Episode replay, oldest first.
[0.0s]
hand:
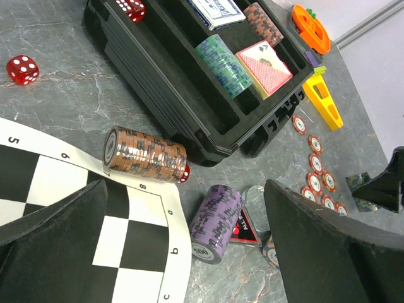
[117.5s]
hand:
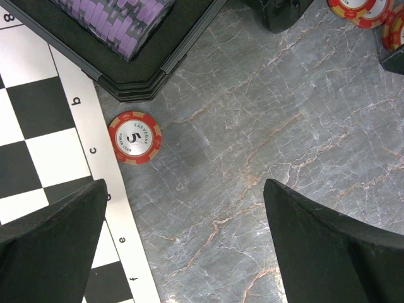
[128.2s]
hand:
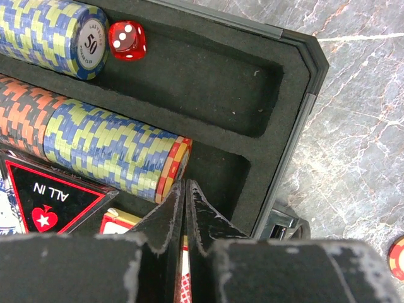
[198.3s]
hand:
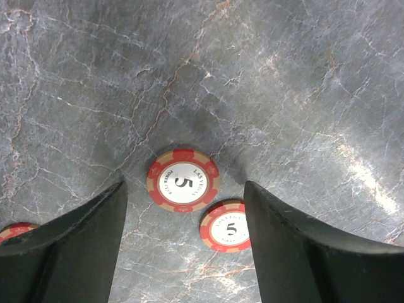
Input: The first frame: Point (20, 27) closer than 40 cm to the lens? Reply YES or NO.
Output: YES
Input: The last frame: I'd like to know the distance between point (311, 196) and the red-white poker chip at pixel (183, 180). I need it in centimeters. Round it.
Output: Approx. 8 cm
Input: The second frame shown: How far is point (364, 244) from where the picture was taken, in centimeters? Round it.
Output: Approx. 7 cm
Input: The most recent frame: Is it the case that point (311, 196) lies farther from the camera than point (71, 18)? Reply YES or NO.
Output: YES
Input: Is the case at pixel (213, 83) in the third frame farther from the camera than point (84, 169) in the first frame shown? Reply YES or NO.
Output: NO
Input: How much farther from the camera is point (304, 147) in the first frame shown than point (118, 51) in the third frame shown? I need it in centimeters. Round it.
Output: 33 cm
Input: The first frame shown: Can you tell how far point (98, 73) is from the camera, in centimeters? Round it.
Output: Approx. 27 cm
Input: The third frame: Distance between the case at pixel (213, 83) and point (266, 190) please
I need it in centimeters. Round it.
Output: Approx. 7 cm
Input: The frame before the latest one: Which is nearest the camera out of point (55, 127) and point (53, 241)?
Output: Point (53, 241)
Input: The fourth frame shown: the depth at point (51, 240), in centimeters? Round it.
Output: Approx. 7 cm
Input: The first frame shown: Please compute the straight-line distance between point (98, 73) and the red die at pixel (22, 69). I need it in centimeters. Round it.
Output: Approx. 8 cm
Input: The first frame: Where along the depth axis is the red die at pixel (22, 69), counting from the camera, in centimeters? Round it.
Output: Approx. 21 cm
